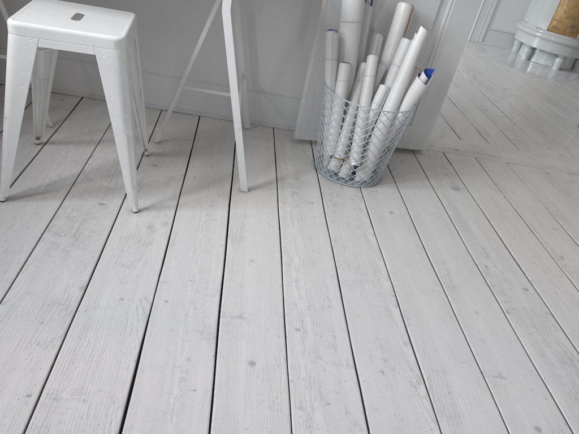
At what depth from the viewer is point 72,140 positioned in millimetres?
1913

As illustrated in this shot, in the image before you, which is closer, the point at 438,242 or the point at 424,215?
the point at 438,242

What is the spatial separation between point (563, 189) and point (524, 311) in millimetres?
1142

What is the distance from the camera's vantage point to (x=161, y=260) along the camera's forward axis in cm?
144

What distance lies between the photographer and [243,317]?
132 cm

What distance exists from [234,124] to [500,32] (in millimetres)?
4519

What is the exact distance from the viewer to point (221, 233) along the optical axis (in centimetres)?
160

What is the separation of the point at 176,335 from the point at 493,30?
5.13 meters

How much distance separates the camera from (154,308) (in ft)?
4.20

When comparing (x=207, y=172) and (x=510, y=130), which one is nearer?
(x=207, y=172)

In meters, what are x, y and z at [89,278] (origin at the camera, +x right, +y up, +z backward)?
(-0.53, -0.17, -1.32)

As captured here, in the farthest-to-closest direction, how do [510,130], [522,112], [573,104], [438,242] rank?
[573,104] > [522,112] > [510,130] > [438,242]

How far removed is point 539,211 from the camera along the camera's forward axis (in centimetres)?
219

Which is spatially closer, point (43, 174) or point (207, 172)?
point (43, 174)

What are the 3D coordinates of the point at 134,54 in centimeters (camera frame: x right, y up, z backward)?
(-52, 54, -168)

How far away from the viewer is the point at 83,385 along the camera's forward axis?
3.48ft

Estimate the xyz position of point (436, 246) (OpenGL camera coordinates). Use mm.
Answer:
(523, -110, -1788)

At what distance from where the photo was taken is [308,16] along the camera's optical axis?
83.7 inches

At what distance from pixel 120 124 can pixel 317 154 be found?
0.88m

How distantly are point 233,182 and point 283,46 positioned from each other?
2.33ft

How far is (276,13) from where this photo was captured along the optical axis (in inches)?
83.1

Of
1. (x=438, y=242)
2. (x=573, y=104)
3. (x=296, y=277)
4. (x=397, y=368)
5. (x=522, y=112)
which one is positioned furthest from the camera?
(x=573, y=104)

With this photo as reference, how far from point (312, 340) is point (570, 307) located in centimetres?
92
